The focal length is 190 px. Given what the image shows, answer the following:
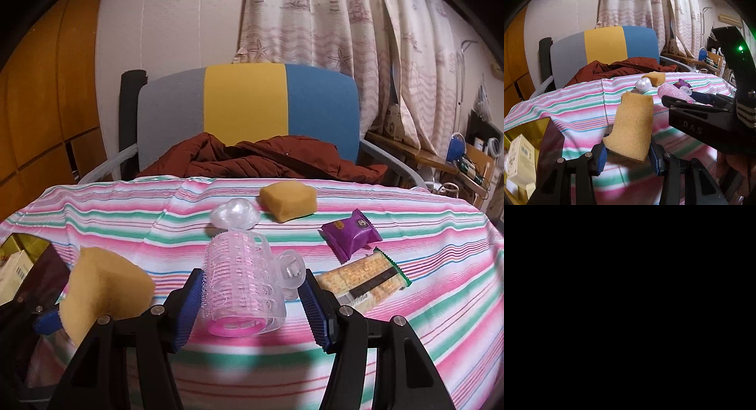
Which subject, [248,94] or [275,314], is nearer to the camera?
[275,314]

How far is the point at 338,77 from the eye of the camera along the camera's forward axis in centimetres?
68.2

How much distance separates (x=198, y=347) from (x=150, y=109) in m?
1.003

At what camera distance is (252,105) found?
731mm

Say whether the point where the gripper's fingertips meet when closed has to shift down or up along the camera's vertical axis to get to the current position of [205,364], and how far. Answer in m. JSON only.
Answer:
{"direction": "down", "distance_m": 0.063}

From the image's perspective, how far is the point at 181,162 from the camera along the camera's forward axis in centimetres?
46.2

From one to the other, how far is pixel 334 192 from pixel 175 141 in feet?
2.529

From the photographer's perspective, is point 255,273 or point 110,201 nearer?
point 255,273

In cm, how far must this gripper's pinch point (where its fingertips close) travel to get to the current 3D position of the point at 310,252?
9.4

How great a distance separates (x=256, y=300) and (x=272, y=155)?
0.410 metres

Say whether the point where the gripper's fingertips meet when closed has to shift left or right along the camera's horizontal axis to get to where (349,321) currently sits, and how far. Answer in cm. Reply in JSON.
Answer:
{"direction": "right", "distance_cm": 4.2}

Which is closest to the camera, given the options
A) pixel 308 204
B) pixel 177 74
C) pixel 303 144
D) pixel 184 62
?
pixel 308 204

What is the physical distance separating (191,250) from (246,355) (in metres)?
0.124

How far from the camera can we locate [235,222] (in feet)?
0.650

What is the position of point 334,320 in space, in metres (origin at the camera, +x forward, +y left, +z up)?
(0.071, -0.036, -0.043)

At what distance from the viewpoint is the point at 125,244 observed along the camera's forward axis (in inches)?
8.01

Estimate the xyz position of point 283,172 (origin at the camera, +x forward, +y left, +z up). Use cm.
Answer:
(44.6, -7.7, 11.5)

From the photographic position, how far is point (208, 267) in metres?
0.114

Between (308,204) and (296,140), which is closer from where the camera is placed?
(308,204)

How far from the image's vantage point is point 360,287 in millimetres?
139

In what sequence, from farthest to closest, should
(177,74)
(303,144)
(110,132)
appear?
(110,132) > (177,74) > (303,144)

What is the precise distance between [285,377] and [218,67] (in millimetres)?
1023

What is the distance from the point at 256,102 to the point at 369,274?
2.655ft

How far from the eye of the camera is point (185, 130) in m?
0.780

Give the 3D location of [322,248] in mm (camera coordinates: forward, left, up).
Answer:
(205, -80, -30)

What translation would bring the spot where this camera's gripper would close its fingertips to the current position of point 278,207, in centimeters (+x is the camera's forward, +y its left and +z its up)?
(10.3, -3.3, 5.3)

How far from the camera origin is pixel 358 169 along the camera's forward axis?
445 mm
